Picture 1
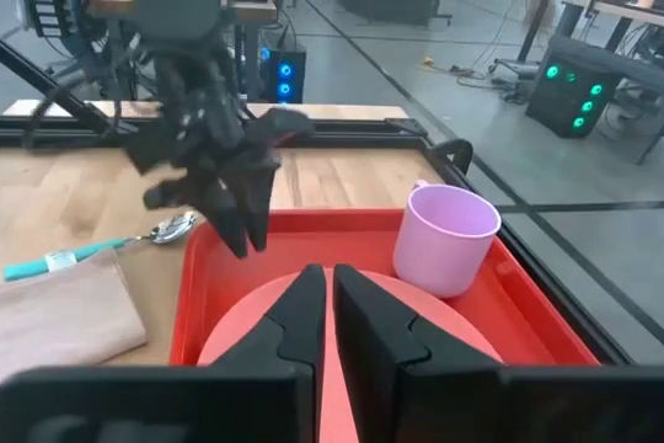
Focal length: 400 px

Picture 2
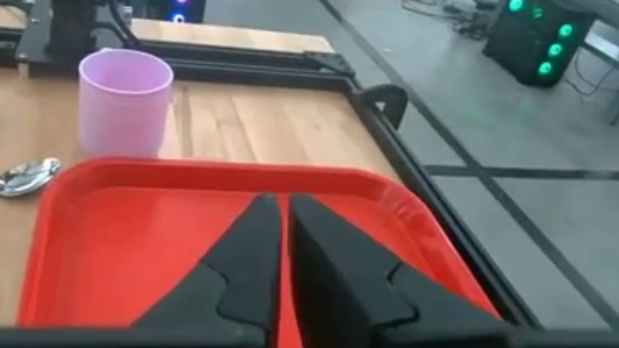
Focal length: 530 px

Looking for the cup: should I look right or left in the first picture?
right
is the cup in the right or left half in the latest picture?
left
